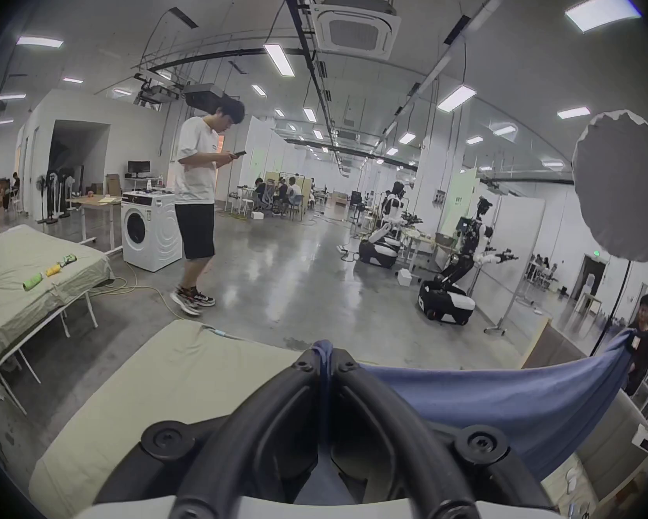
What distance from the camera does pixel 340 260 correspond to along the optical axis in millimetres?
3853

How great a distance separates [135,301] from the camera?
1477mm

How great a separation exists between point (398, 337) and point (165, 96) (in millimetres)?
8143

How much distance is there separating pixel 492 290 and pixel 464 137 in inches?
184.39

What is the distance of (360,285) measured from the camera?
3008 millimetres

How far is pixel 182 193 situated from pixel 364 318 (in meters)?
1.972

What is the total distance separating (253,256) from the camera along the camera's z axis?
3.248 metres

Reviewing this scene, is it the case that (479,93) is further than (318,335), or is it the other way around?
(479,93)

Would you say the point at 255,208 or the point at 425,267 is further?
the point at 255,208

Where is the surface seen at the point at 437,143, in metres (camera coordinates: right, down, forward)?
(3.108, -3.165, 5.008)

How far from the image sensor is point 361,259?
4051mm

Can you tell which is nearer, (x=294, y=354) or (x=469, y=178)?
(x=294, y=354)

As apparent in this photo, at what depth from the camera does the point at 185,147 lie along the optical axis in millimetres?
1133

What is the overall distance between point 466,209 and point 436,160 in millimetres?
2879

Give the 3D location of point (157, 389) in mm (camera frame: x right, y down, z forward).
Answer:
(-565, 441, 521)

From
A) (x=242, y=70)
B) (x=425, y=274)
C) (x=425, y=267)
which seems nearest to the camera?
(x=425, y=274)

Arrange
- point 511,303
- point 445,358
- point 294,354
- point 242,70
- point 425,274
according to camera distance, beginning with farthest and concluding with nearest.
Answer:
1. point 242,70
2. point 425,274
3. point 511,303
4. point 445,358
5. point 294,354

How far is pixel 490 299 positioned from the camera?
2.548 metres

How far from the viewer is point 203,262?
159.0 centimetres

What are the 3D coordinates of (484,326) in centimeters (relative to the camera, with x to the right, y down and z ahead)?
(215.3, 91.4, 238.2)

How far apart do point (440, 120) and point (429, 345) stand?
591.7cm

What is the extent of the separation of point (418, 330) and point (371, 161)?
21.891 feet

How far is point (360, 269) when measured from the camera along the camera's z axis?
11.915ft
